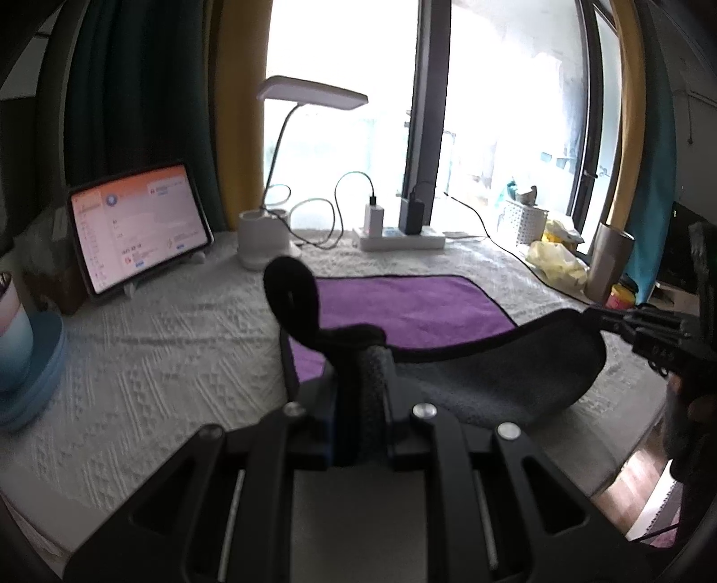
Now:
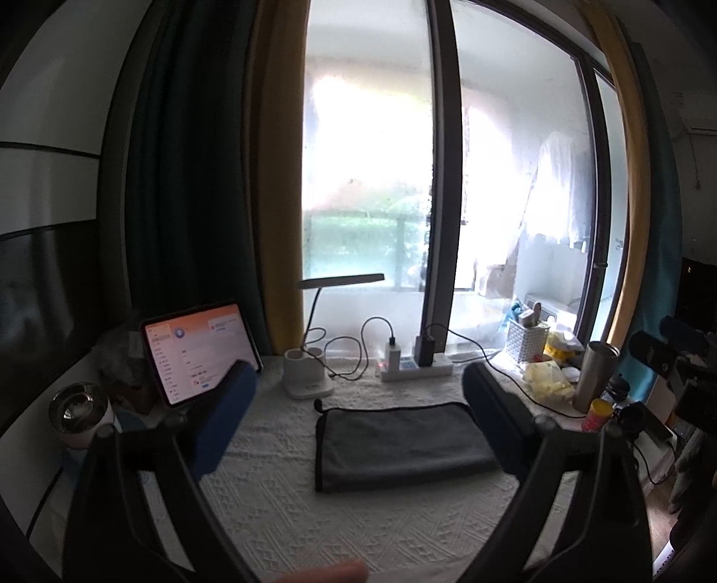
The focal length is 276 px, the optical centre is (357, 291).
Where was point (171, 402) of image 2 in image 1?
[97, 289]
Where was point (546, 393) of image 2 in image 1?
[559, 273]
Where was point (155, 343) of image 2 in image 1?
[81, 215]
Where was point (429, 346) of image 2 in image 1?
[417, 210]
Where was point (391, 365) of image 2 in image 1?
[373, 230]
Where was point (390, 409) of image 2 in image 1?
[376, 276]
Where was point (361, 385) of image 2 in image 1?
[336, 253]
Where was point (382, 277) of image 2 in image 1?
[366, 99]
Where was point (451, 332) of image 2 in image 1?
[435, 212]
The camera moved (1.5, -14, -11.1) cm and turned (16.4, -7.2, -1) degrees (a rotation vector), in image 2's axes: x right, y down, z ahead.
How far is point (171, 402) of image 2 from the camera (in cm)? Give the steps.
Same point in image 1: (97, 289)
Lens distortion: too large to triangulate
Depth by eye ≈ 40.9 cm
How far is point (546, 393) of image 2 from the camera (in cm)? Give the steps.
Same point in image 1: (559, 273)
Lens distortion: too large to triangulate
Depth by eye ≈ 46.6 cm
